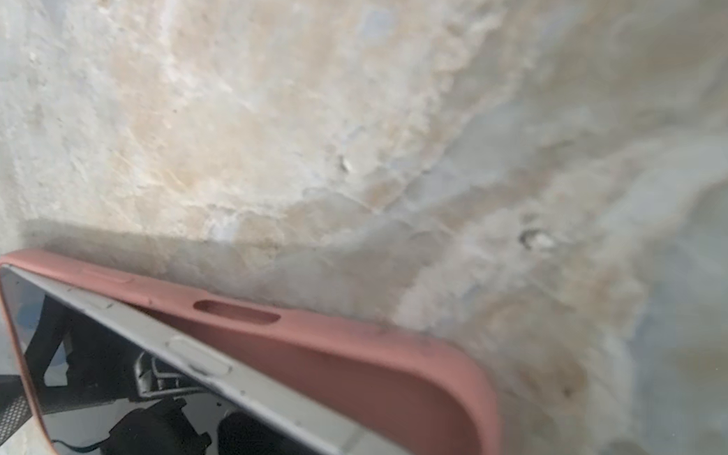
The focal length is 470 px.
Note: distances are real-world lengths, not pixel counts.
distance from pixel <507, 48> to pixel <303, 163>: 39 mm.
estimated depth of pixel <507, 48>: 77 mm.
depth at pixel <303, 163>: 92 mm.
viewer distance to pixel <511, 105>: 79 mm.
